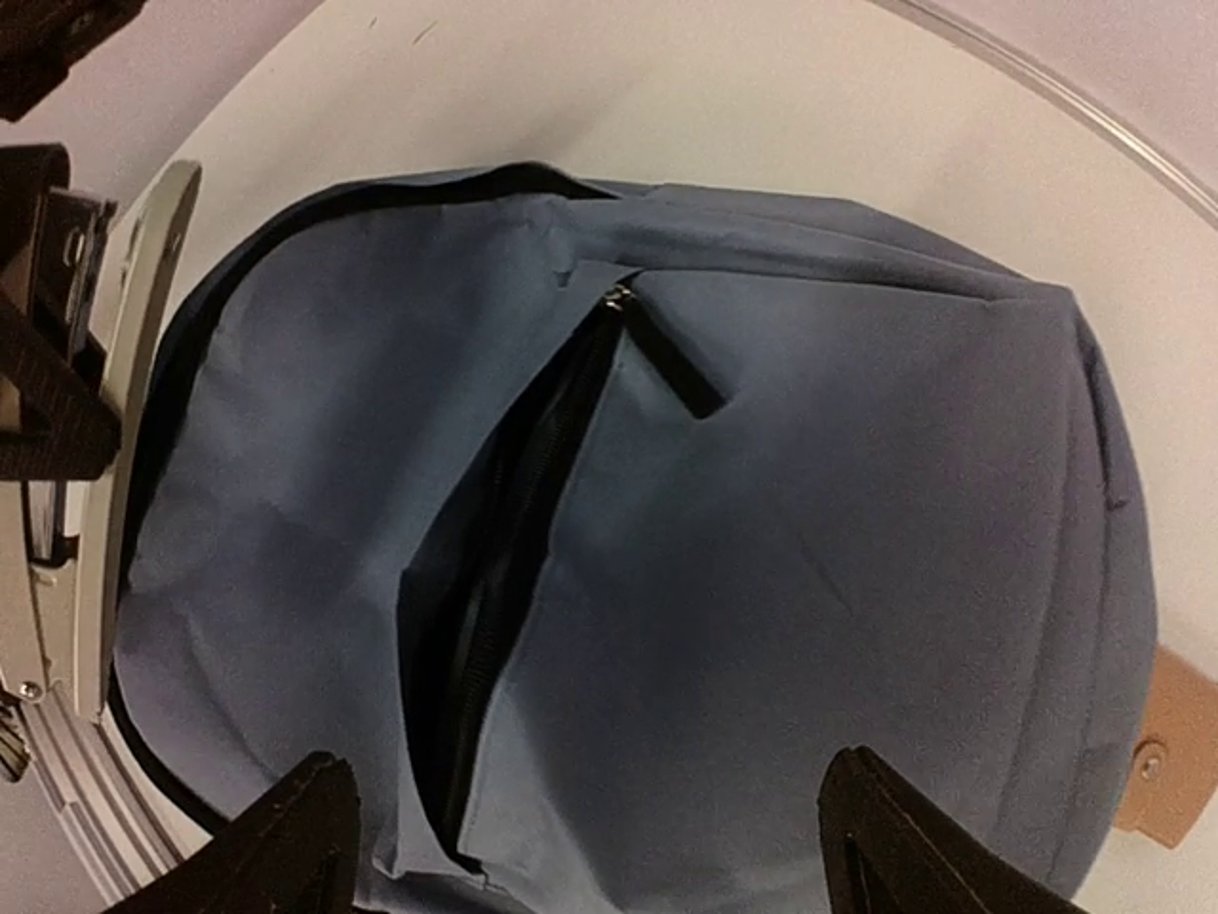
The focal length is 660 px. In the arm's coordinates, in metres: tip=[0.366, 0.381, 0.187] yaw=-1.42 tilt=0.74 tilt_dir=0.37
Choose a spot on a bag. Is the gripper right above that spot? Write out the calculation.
Bag: at (577, 505)
Where the gripper would land: (658, 723)
Gap right in the picture ~ -0.024 m
Gap up in the picture ~ 0.061 m
Picture right, in the arm's axes = (cos(yaw), sin(yaw)) = (cos(-1.42), sin(-1.42)) = (0.150, -0.989)
Picture up, in the arm's axes = (-sin(yaw), cos(yaw)) = (0.989, 0.150)
Move = gap right * picture right + gap up * picture up = -0.024 * (0.150, -0.989) + 0.061 * (0.989, 0.150) = (0.057, 0.033) m
New position = tip + move = (0.366, 0.381) + (0.057, 0.033) = (0.423, 0.414) m
Length of the move = sqrt(0.057**2 + 0.033**2) = 0.066 m
Lined up (within 0.02 m)? 0.066 >= 0.02, so no
